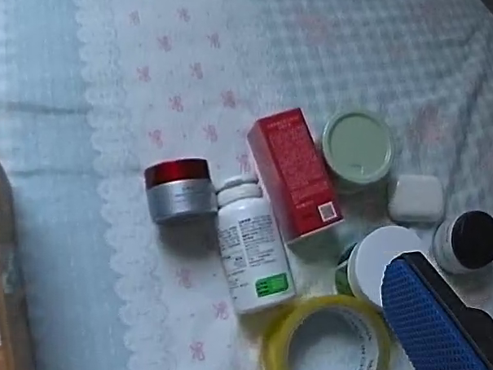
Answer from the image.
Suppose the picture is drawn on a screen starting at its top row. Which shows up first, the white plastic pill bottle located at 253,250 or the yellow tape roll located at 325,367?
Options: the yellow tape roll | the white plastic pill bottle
the white plastic pill bottle

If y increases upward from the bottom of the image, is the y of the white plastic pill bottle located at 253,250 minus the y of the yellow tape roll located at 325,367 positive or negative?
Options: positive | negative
positive

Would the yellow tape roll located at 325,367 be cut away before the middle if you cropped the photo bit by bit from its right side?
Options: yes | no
yes

